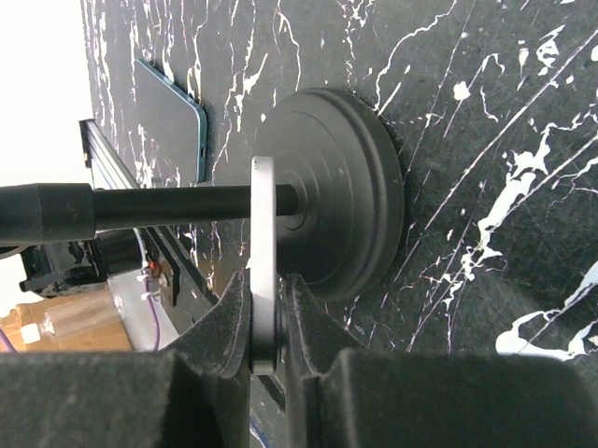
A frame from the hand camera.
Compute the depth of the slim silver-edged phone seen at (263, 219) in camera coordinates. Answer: Close to 4.8 in.
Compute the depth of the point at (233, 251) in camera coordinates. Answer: Close to 13.5 in.
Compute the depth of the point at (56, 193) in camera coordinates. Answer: Close to 6.0 in.
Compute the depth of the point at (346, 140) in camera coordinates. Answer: Close to 7.4 in.
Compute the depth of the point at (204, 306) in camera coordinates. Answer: Close to 17.6 in.
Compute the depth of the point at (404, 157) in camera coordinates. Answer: Close to 7.1 in.
